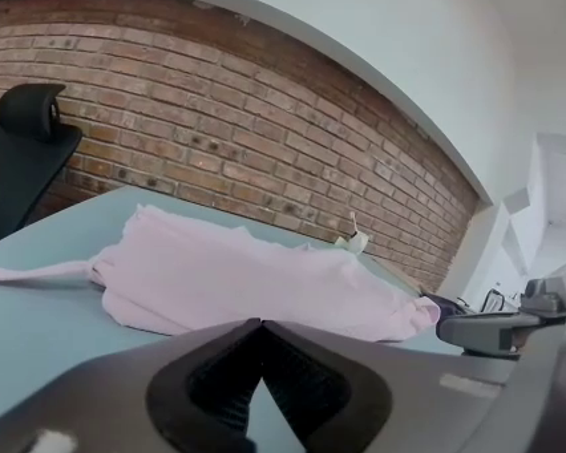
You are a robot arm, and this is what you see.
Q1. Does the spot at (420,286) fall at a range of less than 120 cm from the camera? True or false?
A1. true

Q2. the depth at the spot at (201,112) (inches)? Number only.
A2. 22.1

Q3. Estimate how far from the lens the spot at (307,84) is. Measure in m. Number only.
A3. 0.644

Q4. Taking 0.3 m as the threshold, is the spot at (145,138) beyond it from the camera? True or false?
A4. true

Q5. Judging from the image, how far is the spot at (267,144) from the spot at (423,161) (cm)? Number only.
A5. 84.6

